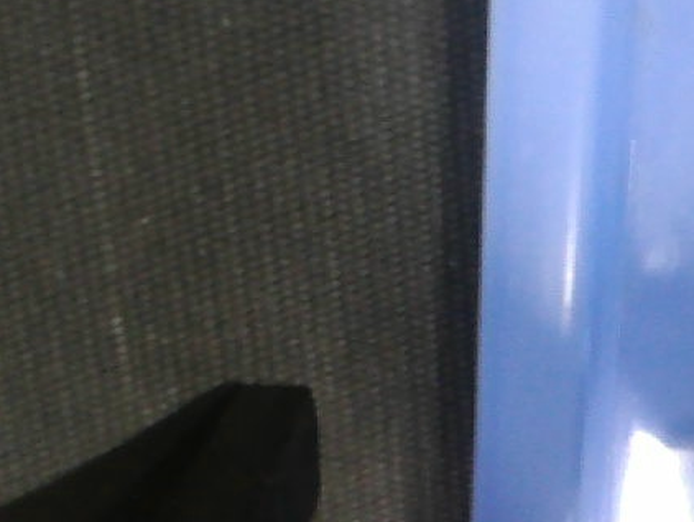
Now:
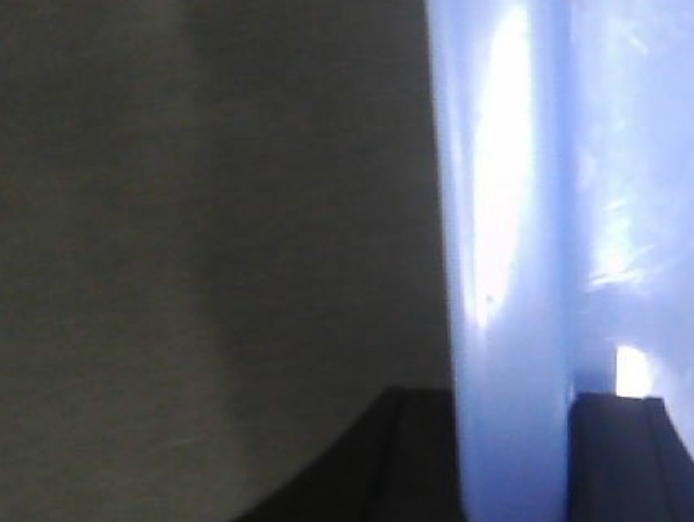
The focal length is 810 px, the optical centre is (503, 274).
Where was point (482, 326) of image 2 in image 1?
moved
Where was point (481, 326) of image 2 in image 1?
moved
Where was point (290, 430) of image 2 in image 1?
out of view
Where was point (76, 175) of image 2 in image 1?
out of view
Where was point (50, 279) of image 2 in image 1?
out of view
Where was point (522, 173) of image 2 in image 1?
moved
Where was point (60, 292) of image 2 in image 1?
out of view
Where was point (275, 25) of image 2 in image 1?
[171, 102]
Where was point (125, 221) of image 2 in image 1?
out of view
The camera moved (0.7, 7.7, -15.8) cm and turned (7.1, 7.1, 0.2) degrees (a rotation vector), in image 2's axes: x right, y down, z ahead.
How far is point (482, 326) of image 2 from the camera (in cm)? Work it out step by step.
Match in image 1: it moved, so can't triangulate
Estimated depth ≈ 9.4 cm
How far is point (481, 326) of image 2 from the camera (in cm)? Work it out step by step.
Match in image 1: it moved, so can't triangulate
Estimated depth ≈ 9.4 cm
